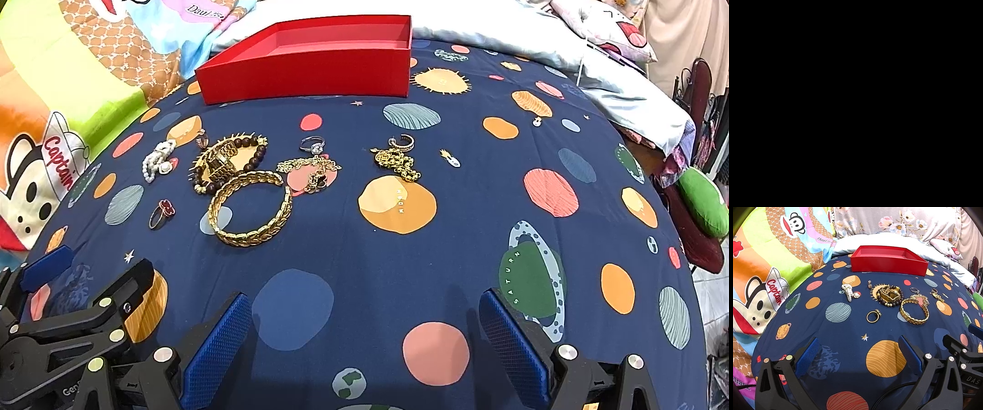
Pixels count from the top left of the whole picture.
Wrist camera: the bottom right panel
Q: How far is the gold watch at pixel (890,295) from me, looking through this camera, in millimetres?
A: Approx. 185 millimetres.
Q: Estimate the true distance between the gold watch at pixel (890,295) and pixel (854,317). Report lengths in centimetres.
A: Approx. 8.4 centimetres.
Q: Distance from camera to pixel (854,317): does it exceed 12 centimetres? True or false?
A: True.
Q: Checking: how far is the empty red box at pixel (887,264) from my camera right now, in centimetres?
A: Approx. 24.8 centimetres.
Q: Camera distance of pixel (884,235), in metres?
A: Approx. 0.880 metres.
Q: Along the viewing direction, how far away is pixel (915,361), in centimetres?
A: Approx. 6.4 centimetres.
